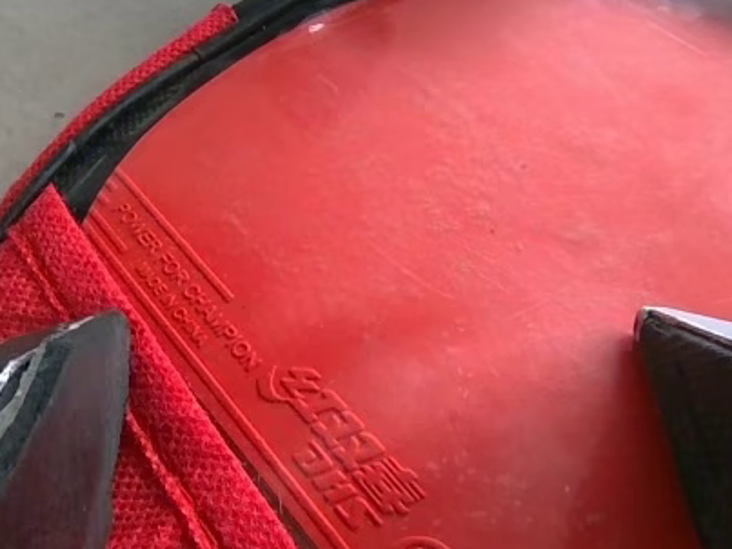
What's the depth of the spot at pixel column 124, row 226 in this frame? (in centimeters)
11.0
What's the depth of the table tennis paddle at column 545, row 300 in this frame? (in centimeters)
10.9
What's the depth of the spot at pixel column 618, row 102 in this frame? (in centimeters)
13.0
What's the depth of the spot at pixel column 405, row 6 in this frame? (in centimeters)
13.8
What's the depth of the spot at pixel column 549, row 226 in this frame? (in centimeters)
11.6
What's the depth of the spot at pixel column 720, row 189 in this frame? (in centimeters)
12.2
